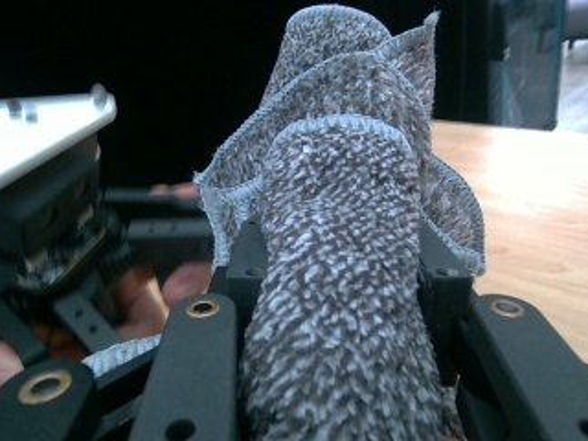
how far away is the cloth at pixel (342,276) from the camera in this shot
6.8 cm

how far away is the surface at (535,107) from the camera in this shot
169.8 cm

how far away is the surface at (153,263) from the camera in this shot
19.2 cm

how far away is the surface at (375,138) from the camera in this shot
8.3 cm

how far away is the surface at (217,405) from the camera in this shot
5.3 cm

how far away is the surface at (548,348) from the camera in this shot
6.2 cm

